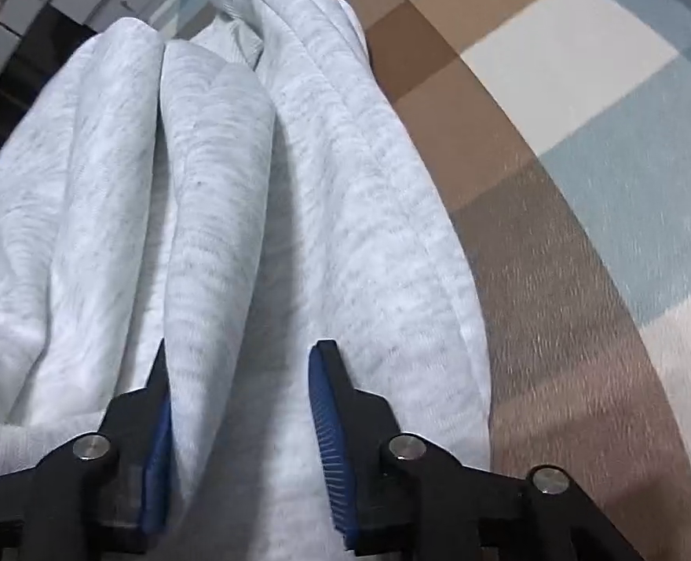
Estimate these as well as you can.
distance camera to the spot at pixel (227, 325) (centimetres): 11
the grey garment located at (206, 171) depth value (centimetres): 13
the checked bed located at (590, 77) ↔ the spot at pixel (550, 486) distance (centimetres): 12
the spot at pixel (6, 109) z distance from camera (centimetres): 171
